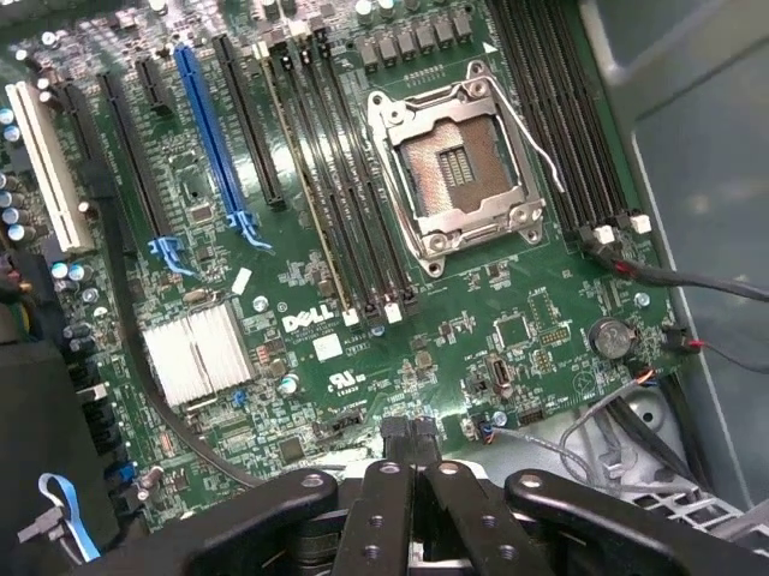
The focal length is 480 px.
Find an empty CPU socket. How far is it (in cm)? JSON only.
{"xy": [457, 162], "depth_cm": 25.1}
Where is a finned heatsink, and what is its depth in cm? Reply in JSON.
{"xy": [198, 351], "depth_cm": 23.8}
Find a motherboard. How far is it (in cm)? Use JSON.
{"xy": [362, 348], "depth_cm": 25.1}
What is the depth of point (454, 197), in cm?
24.9
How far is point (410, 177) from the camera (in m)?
0.249
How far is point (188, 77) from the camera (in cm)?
23.7
